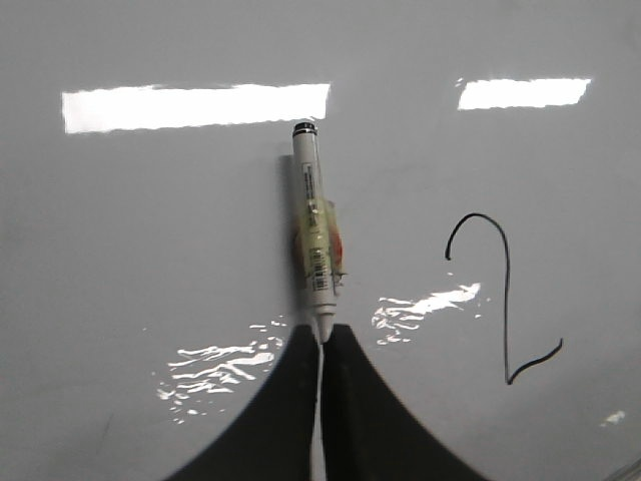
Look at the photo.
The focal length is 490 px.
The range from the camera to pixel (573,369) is 33.7 cm.
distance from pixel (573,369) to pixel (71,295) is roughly 31.2 cm
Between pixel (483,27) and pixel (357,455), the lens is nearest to pixel (357,455).
